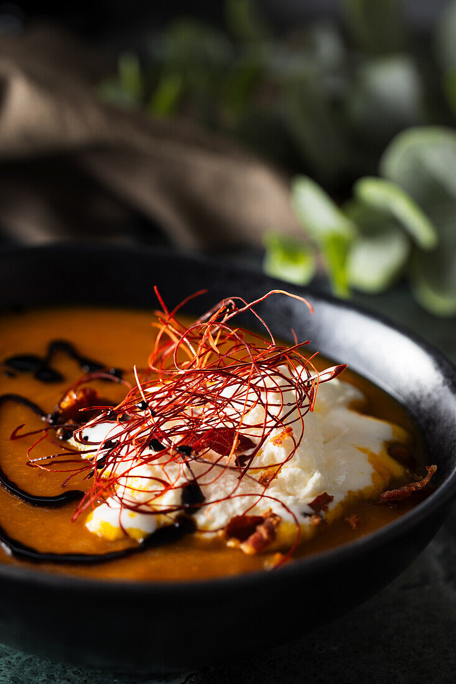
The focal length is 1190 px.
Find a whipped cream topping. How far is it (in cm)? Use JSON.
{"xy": [295, 470], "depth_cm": 32.2}
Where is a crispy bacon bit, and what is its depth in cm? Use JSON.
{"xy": [223, 441], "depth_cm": 33.3}
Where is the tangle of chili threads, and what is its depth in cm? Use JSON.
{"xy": [208, 391], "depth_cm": 35.0}
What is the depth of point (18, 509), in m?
0.317
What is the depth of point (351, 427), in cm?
35.3
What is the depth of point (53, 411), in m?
0.361
